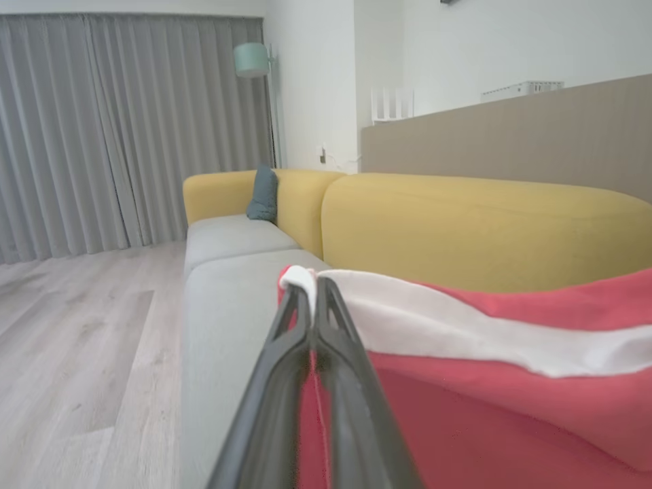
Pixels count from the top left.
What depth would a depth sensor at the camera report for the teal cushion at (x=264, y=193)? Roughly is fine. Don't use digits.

two hundred thirty-one centimetres

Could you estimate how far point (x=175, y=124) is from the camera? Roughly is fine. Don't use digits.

three hundred nineteen centimetres

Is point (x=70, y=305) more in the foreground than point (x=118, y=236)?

yes

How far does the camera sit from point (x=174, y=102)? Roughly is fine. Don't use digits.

three hundred fifteen centimetres

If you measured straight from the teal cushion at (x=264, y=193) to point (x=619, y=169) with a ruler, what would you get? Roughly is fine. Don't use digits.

one hundred ninety-two centimetres

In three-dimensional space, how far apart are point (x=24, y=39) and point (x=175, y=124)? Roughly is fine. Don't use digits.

one hundred thirty-four centimetres

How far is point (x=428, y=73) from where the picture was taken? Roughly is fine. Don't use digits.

one hundred sixty centimetres

